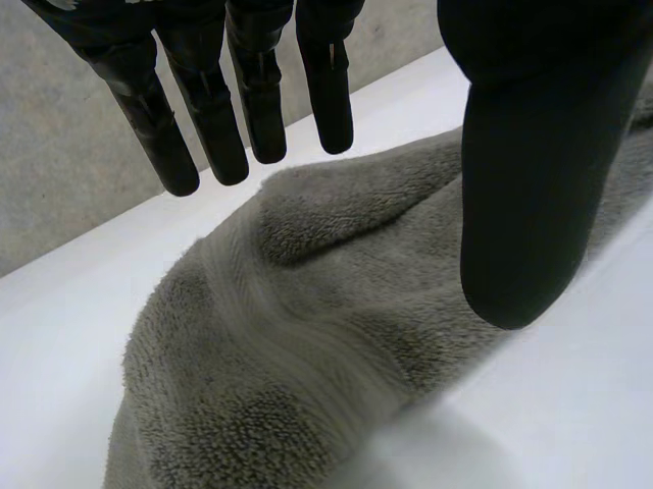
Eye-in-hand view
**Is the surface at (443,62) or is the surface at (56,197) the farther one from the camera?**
surface at (443,62)

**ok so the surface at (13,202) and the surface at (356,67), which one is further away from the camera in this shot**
surface at (356,67)

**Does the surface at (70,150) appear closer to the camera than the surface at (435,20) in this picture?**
Yep

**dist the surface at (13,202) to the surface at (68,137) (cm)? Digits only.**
11.0

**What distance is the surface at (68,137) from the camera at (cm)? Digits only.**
52.1

